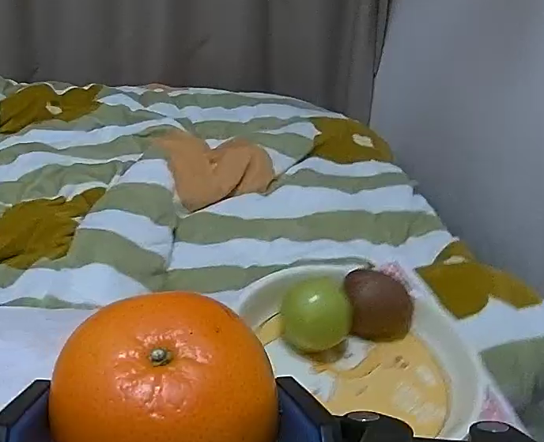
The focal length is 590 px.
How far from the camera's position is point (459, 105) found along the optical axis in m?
1.206

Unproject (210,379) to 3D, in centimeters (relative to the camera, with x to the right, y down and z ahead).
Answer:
(-1.3, 3.4, 12.3)

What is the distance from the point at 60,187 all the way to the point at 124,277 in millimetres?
282

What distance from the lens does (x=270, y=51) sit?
1585 millimetres

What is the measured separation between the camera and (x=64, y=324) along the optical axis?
0.438m

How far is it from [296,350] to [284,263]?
0.426 m

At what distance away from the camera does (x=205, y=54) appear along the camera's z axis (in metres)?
1.515

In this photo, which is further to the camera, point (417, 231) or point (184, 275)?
point (417, 231)

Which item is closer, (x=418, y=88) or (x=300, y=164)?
(x=300, y=164)

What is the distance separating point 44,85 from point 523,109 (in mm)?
1030

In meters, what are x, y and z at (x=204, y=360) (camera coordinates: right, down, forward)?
(-0.014, 0.030, 0.125)

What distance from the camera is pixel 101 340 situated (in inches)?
5.00

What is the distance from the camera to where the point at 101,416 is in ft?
0.383

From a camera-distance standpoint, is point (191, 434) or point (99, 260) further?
point (99, 260)

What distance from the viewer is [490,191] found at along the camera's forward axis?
3.714 ft

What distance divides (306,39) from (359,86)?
0.194 meters

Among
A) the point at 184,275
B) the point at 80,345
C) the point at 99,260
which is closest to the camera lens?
the point at 80,345

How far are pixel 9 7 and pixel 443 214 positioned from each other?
3.705 feet

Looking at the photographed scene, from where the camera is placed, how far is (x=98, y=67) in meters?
1.449

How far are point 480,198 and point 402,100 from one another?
372 mm

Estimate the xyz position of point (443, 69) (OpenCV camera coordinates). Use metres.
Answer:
(0.387, -0.335, 1.247)

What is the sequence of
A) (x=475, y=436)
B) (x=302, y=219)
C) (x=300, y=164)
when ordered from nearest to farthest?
(x=475, y=436), (x=302, y=219), (x=300, y=164)

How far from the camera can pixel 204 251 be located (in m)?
0.885
